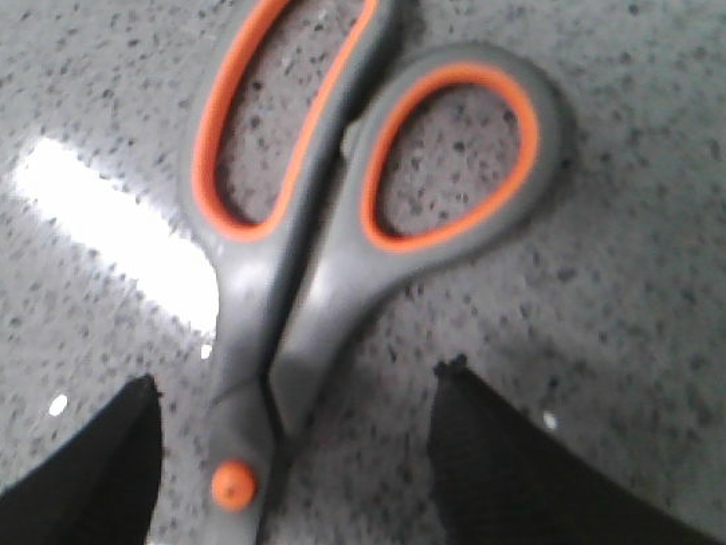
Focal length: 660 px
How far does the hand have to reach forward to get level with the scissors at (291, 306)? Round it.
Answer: 3 cm
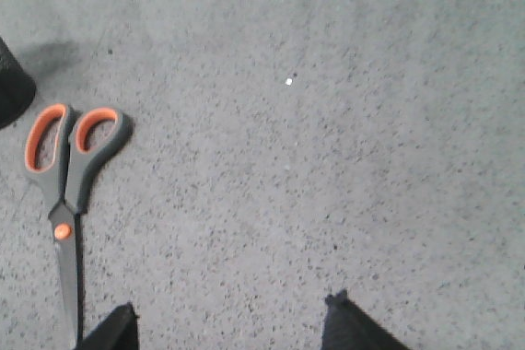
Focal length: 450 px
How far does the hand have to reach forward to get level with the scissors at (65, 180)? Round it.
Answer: 20 cm
